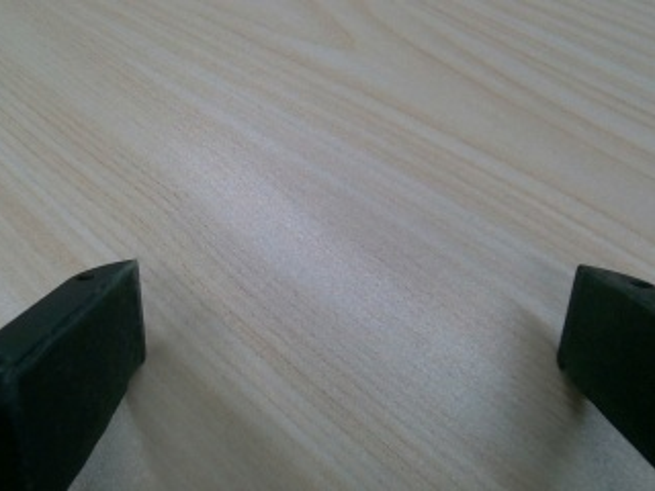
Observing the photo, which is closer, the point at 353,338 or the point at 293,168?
the point at 353,338

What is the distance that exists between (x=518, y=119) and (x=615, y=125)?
28mm

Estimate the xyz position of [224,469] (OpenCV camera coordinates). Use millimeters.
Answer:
(-20, 44, 86)

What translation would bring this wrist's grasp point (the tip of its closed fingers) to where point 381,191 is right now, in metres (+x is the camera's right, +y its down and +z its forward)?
(0.011, -0.021, 0.006)

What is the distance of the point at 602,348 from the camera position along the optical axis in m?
0.08

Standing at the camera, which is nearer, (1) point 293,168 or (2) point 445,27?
(1) point 293,168

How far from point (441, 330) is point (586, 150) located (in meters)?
0.07

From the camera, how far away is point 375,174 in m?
0.12

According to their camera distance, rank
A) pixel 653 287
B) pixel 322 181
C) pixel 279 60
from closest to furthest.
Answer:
pixel 653 287
pixel 322 181
pixel 279 60

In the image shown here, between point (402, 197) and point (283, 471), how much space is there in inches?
2.80

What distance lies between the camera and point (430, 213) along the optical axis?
0.12m

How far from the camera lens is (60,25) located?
0.477 feet

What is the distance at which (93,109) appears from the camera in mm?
128

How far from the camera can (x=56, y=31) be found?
0.472 feet

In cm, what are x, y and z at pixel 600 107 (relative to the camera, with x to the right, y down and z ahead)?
(8.2, -4.2, 13.7)

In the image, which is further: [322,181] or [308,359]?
[322,181]

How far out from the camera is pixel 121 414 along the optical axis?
0.296ft

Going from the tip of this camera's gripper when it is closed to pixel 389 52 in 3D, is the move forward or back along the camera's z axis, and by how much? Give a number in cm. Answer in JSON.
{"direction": "forward", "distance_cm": 3.2}

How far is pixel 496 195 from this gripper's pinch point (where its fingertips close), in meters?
0.05

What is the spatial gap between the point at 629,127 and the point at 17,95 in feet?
0.60

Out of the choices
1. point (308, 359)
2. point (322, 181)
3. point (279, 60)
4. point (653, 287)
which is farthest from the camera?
point (279, 60)

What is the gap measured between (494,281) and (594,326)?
32 mm

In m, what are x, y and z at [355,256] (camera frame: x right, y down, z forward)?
(0.007, 0.003, 0.110)

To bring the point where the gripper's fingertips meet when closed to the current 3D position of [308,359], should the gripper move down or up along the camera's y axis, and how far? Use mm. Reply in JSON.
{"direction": "down", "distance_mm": 18}

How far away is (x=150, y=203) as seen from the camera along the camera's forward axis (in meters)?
0.11

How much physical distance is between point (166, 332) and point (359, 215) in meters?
0.06

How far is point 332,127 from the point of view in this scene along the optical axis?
12.9cm
